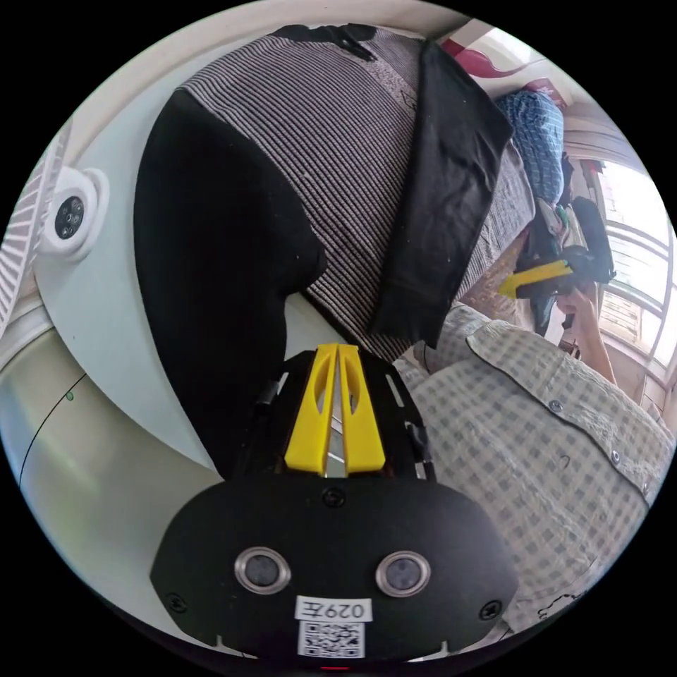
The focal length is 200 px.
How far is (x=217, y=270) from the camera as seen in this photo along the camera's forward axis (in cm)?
15.0

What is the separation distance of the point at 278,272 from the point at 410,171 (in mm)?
187

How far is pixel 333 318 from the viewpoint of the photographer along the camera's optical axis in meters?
0.221

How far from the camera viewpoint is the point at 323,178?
0.487 feet

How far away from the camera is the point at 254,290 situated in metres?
0.169

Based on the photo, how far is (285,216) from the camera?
14.9cm

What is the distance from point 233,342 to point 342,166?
20.5 cm

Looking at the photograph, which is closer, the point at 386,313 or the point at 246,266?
the point at 246,266

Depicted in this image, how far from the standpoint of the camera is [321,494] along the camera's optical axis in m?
0.046

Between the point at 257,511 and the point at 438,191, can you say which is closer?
the point at 257,511

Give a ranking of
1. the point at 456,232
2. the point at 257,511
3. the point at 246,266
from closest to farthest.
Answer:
the point at 257,511 < the point at 246,266 < the point at 456,232

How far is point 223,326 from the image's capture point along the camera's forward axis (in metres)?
0.173

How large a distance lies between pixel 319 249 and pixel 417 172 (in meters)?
0.153

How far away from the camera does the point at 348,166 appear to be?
0.485 feet

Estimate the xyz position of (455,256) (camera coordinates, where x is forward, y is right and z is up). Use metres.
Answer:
(0.229, 0.152, 0.119)

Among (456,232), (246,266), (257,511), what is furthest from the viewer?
(456,232)

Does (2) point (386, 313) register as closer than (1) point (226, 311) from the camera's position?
No

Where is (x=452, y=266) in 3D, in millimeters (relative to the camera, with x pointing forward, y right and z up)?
(234, 148, 105)

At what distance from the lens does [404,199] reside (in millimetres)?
179

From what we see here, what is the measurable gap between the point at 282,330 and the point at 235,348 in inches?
2.08

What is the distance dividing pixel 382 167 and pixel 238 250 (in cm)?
17.0

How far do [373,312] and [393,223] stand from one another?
0.106m

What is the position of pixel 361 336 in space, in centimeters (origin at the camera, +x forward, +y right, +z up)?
(23.8, 2.1, 1.0)
